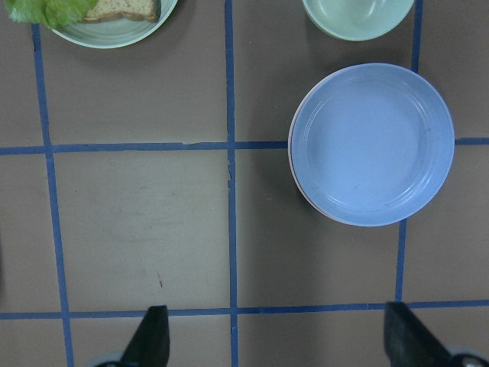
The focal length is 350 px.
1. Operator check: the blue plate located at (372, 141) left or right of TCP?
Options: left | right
right
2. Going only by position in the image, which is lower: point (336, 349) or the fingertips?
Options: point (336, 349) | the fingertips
point (336, 349)
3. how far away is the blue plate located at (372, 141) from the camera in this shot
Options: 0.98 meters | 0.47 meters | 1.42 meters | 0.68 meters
0.47 meters
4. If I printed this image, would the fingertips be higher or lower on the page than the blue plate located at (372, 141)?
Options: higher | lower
lower
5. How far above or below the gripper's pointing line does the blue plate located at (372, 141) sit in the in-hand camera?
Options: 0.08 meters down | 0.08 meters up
0.08 meters up
